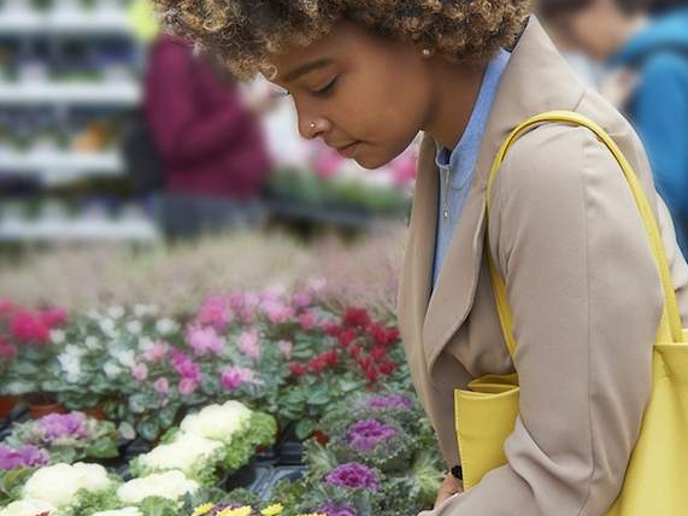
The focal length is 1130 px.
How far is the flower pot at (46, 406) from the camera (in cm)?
262.5
